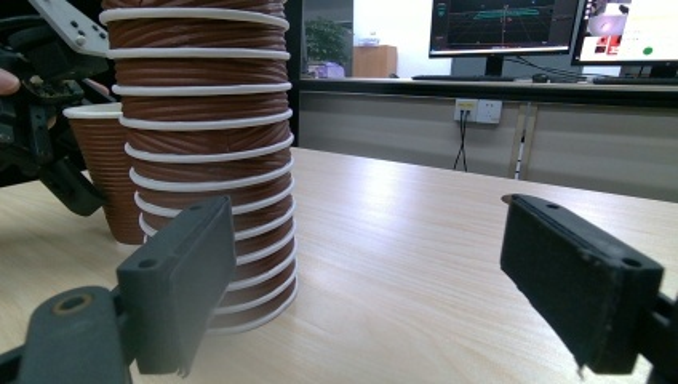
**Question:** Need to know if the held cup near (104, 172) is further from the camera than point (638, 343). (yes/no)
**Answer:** yes

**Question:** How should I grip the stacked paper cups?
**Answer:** Gently, so they don't get crushed.

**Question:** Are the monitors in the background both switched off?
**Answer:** No, both monitors are on and showing something.

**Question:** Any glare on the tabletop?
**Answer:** Yes, some soft reflected light.

